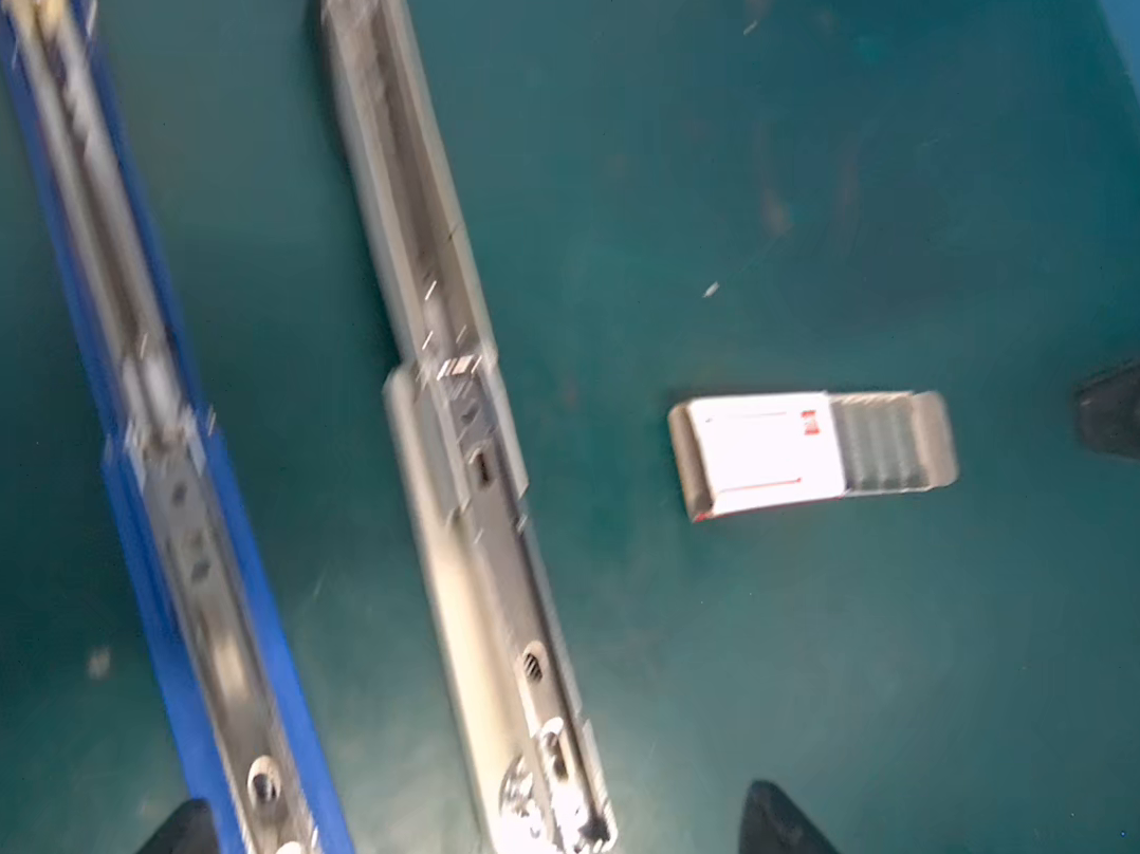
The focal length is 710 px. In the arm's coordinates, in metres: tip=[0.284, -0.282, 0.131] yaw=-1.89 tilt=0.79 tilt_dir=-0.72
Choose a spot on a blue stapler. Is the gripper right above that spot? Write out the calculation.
Blue stapler: pixel (153, 393)
Spot straight below the gripper: (314, 715)
Offset right in the picture: about -0.047 m
Offset up in the picture: about 0.076 m
Picture right, in the arm's axes = (cos(yaw), sin(yaw)) = (cos(-1.89), sin(-1.89)) = (-0.314, -0.949)
Picture up, in the arm's axes = (-sin(yaw), cos(yaw)) = (0.949, -0.314)
Move = offset right * picture right + offset up * picture up = -0.047 * (-0.314, -0.949) + 0.076 * (0.949, -0.314) = (0.087, 0.021) m
Goal = tip + move = (0.284, -0.282) + (0.087, 0.021) = (0.371, -0.261) m
Length of the move = sqrt(0.087^2 + 0.021^2) = 0.089 m
Lined up (within 0.02 m)? 0.089 >= 0.02, so no
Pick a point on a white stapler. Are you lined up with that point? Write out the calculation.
White stapler: pixel (439, 372)
Spot straight below the gripper: (314, 715)
Offset right in the picture: about 0.030 m
Offset up in the picture: about 0.089 m
Picture right, in the arm's axes = (cos(yaw), sin(yaw)) = (cos(-1.89), sin(-1.89)) = (-0.314, -0.949)
Picture up, in the arm's axes = (-sin(yaw), cos(yaw)) = (0.949, -0.314)
Move = offset right * picture right + offset up * picture up = 0.030 * (-0.314, -0.949) + 0.089 * (0.949, -0.314) = (0.075, -0.056) m
Goal = tip + move = (0.284, -0.282) + (0.075, -0.056) = (0.359, -0.338) m
Length of the move = sqrt(0.075^2 + (-0.056)^2) = 0.094 m
Lined up (within 0.02 m)? 0.094 >= 0.02, so no
